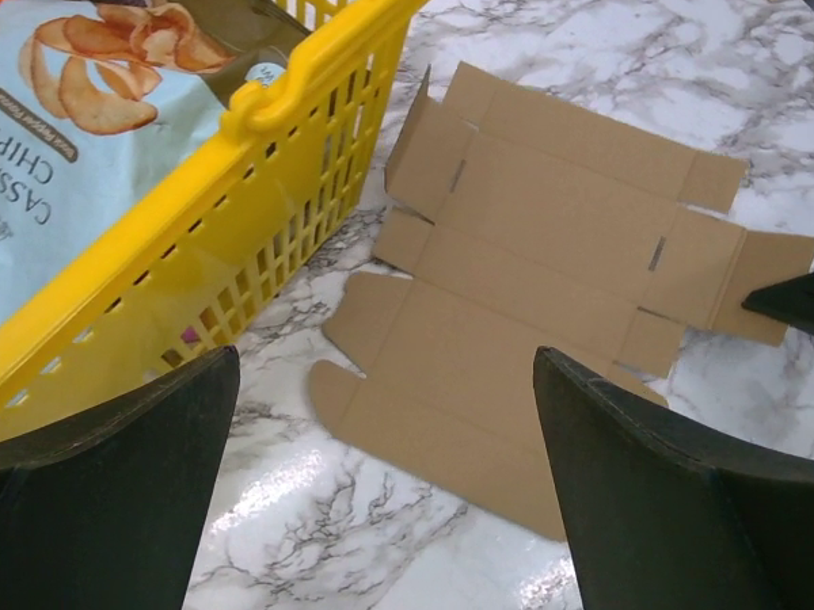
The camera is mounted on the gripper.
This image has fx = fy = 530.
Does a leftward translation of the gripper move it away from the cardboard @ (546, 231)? yes
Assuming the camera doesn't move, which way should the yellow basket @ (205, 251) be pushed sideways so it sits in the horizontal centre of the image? right
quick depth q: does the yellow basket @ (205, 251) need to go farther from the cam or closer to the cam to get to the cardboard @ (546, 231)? farther
